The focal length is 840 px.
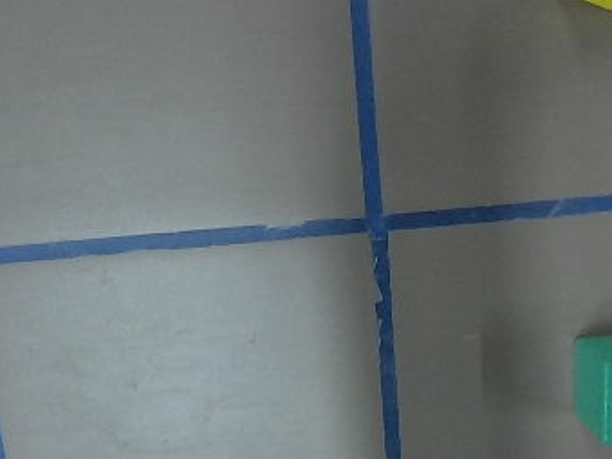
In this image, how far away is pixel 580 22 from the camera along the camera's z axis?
0.479 metres

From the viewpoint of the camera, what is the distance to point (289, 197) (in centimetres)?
49.0

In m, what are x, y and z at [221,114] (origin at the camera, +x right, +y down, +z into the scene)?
(-0.048, -0.065, 0.481)

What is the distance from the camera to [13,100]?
47.6 cm

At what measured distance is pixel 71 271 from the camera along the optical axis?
49.4 cm

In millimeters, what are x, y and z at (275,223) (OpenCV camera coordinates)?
(-18, -3, 492)

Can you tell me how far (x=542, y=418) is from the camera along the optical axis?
519mm

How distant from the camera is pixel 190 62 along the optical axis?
1.561 feet

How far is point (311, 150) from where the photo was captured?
0.486 meters

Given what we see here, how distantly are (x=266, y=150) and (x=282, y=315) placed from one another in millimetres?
99

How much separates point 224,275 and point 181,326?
0.135 ft

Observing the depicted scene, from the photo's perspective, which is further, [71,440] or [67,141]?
[71,440]

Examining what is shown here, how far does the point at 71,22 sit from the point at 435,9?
0.661ft

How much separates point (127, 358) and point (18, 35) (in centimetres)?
19.4

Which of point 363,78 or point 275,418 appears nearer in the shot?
point 363,78

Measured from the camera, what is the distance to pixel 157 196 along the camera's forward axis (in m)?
0.488

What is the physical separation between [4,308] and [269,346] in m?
0.160

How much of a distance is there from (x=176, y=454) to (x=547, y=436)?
0.236 metres

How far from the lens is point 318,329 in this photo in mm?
504

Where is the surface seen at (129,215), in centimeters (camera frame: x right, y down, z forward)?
(-10.3, -0.8, 48.9)
